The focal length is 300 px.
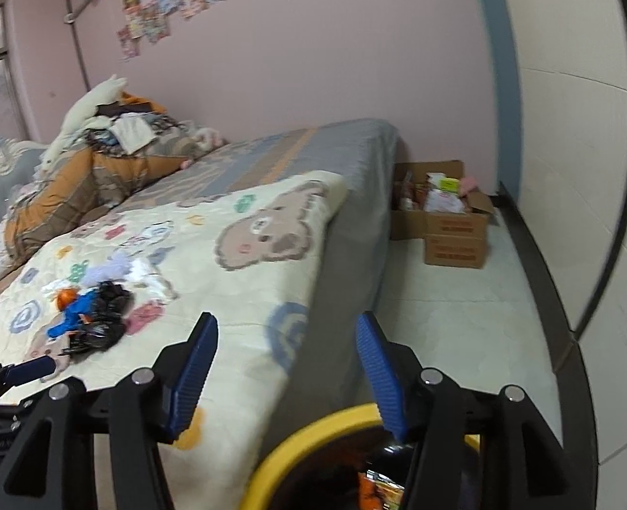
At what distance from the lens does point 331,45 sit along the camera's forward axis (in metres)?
1.319

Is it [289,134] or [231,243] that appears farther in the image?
[289,134]

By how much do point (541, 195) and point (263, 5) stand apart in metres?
1.665

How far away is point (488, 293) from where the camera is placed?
1064mm

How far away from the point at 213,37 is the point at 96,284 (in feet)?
5.450

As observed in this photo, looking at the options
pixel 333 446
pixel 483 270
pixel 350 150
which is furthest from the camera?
pixel 483 270

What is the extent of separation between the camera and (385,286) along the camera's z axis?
4.075ft

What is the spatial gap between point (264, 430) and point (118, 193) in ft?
4.820

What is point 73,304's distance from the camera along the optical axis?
0.423 meters

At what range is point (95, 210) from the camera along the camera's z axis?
119.5 centimetres

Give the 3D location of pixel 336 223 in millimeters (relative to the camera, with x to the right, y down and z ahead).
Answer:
(47, -63, 609)

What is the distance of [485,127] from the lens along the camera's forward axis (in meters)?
1.333

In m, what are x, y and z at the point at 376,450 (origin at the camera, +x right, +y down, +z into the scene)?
(0.083, 0.243, 0.311)

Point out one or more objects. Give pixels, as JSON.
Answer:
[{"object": "orange wrapper", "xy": [371, 506]}]

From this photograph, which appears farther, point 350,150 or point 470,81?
point 470,81

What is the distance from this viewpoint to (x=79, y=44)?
1.552 metres

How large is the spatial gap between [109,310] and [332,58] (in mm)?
1568

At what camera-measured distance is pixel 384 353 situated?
9.7 centimetres
